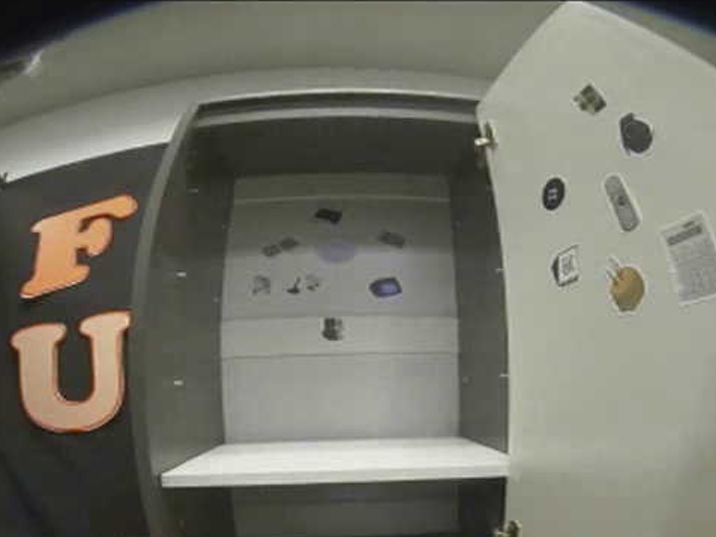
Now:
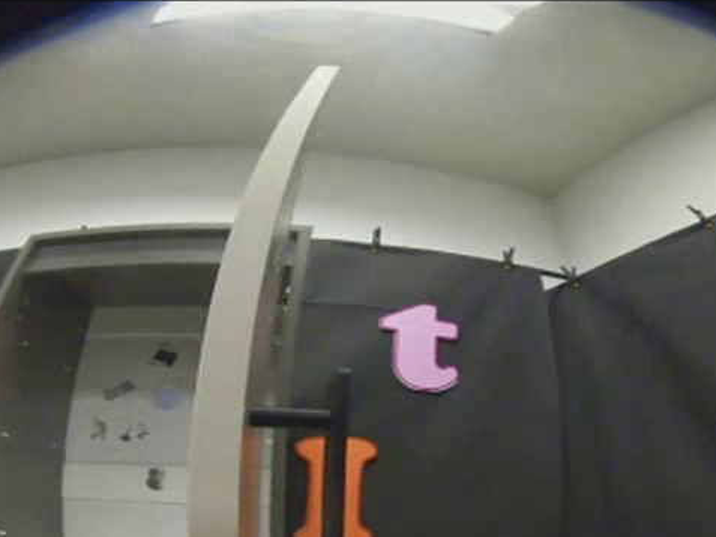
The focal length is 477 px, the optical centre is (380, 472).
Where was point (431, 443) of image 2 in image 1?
hidden
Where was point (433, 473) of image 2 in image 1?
hidden
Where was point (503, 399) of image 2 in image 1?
hidden
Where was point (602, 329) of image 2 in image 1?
out of view
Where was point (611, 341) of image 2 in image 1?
out of view
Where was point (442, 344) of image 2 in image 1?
hidden
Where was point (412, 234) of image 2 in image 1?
hidden
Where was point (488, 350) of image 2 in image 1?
hidden
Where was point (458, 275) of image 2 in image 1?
hidden
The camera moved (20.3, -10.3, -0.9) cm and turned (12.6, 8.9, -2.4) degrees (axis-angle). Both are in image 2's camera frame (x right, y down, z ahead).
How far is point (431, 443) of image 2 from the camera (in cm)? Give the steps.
Same point in image 1: hidden, so can't triangulate
Depth by eye ≈ 108.1 cm
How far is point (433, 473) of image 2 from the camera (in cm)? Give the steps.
Same point in image 1: hidden, so can't triangulate
Depth by eye ≈ 107.1 cm
